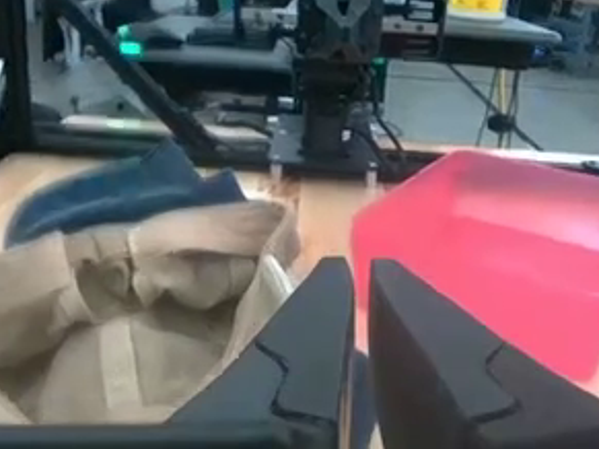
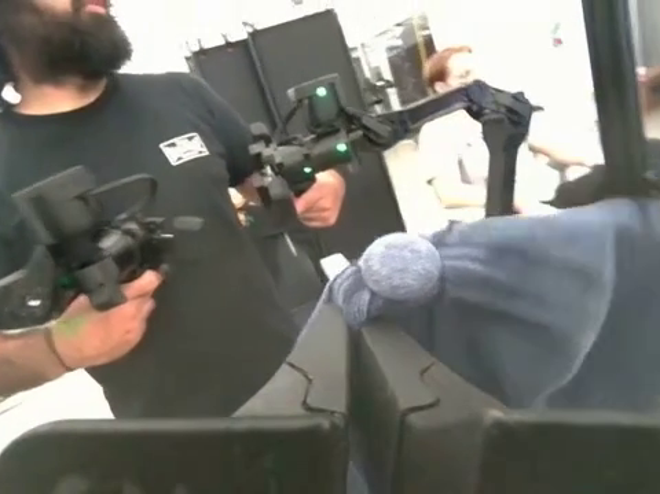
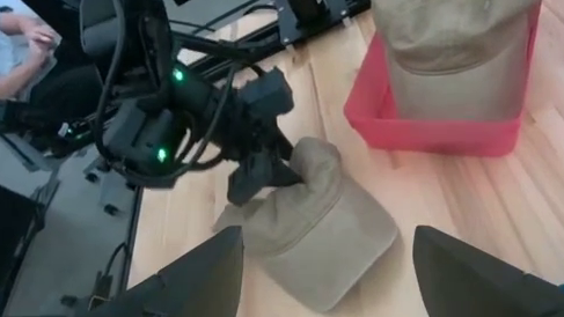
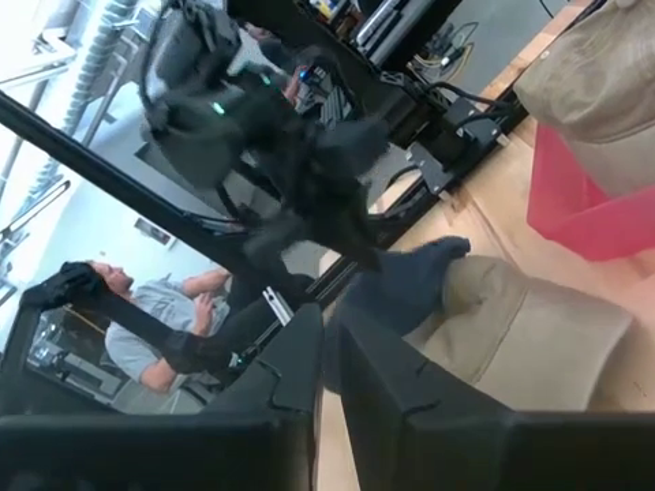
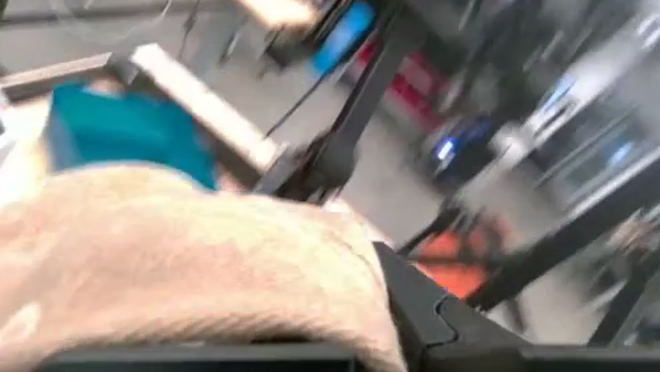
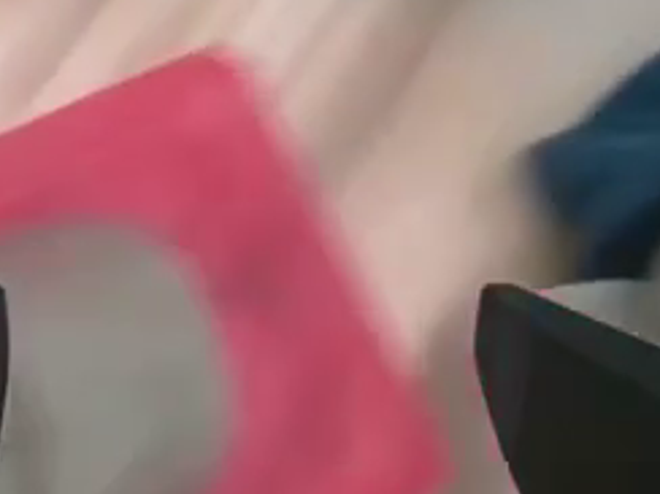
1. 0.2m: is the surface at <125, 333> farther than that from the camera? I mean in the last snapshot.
yes
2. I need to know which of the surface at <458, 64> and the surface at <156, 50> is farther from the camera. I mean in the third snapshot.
the surface at <458, 64>
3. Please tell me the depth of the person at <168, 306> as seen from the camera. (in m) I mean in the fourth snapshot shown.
about 2.274m
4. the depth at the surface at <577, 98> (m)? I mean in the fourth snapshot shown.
about 0.391m
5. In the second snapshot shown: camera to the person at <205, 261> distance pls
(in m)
about 0.706m
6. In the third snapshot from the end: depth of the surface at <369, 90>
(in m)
about 0.612m
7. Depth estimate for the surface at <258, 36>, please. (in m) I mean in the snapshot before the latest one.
about 3.681m
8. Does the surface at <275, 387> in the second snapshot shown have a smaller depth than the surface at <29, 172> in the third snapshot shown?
yes
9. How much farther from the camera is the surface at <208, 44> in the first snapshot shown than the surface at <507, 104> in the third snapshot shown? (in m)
0.785m
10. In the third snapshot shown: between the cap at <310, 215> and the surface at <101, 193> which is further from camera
the surface at <101, 193>
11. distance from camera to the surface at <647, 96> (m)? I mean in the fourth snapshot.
about 0.350m
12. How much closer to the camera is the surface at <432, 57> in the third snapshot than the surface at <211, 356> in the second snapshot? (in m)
0.302m
